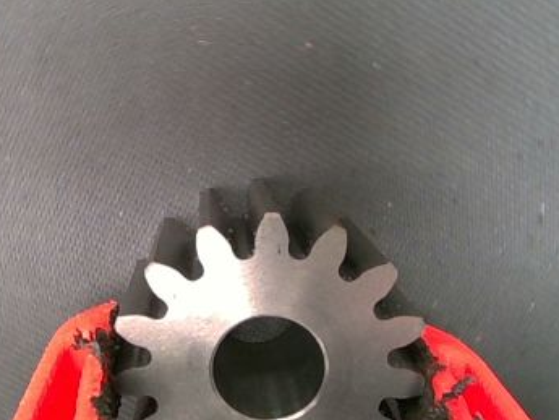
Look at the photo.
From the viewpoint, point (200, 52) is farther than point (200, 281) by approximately 0.8 inches.
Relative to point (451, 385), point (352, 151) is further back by 1.0 inches.
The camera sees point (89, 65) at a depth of 3.9 inches.
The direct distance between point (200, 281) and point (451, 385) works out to 1.3 inches.
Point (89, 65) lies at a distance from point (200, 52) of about 0.7 inches.
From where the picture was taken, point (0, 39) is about 3.8 inches away.
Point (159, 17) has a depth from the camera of 3.9 inches.
